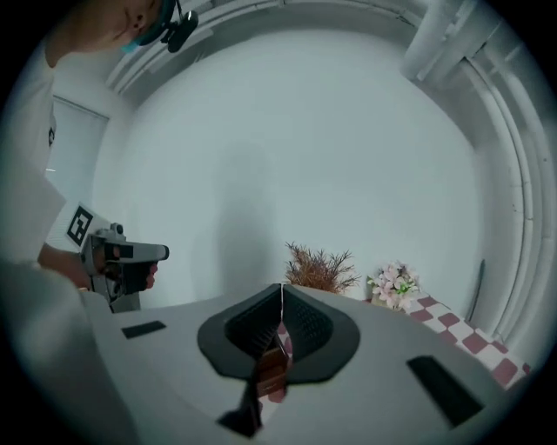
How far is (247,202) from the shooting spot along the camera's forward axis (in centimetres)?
54.1

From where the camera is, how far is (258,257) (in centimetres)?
54.1

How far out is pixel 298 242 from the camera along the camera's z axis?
507 millimetres

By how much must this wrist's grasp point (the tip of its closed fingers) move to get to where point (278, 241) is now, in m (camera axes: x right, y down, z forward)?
(0.000, 0.025, 0.416)

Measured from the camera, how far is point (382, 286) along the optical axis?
1.138ft

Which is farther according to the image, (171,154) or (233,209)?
(171,154)

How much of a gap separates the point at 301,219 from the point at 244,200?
0.249 m

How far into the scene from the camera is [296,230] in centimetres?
50.8

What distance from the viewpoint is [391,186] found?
43.2cm

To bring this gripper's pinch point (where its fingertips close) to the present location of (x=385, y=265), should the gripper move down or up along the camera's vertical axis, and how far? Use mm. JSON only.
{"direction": "down", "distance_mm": 112}

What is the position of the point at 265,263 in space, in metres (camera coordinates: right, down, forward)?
(-0.062, 0.177, 0.536)

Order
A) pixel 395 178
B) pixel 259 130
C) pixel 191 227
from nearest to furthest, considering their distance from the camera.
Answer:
pixel 395 178
pixel 259 130
pixel 191 227

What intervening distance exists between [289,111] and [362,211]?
21.15 inches

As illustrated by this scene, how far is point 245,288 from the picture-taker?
55.9 cm

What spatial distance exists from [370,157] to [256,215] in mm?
527

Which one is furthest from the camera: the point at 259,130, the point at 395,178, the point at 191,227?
the point at 191,227

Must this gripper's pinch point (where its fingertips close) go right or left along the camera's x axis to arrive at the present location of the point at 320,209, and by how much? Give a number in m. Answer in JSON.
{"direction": "right", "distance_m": 0.159}

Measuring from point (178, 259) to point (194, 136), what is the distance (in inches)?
27.70

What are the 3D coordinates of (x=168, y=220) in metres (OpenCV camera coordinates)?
(-0.661, -0.008, 0.638)

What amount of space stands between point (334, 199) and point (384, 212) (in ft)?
0.695

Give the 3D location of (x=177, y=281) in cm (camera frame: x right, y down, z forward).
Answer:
(-62.2, 36.1, 63.9)

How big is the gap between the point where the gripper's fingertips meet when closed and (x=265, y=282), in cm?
48.4

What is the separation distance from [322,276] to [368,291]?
10.90 inches

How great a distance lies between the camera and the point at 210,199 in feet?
1.889

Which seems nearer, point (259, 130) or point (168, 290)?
point (259, 130)

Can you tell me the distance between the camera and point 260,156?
524 millimetres

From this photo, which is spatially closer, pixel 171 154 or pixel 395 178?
pixel 395 178
